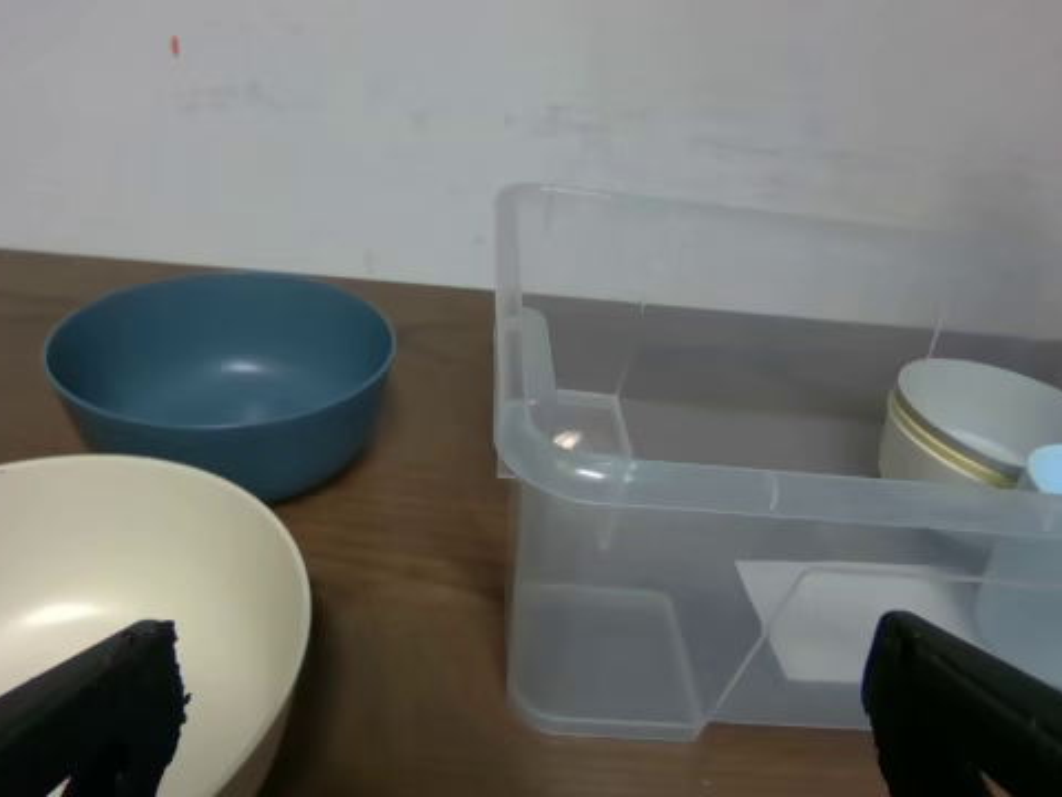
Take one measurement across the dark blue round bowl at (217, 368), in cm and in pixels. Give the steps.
Actual size: about 16.2 cm
Edges: (61, 323), (377, 415)
Apparent size = sqrt((377 - 61)^2 + (415 - 323)^2) = 329 px
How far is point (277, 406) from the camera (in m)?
0.418
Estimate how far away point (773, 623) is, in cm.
22.2
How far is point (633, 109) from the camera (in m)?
0.523
